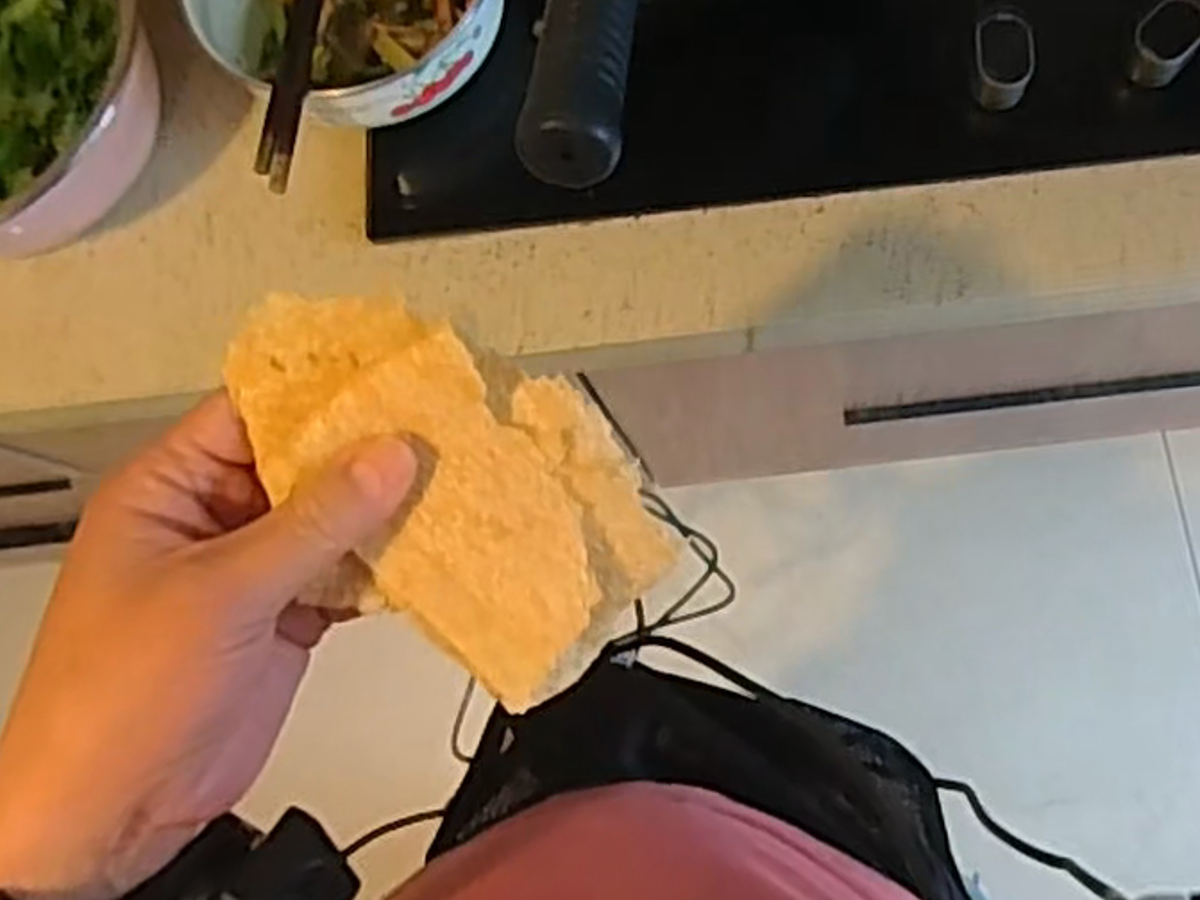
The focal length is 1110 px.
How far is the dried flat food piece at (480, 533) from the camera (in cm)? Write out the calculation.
Opposite edges: (229, 344), (638, 601)
True span: about 13.1 cm
Span in the image = sqrt((638 - 229)^2 + (601 - 344)^2) = 483 px
Distance from the camera = focal length * true span / span in the image = 1110 * 13.1 / 483 = 30.1 cm
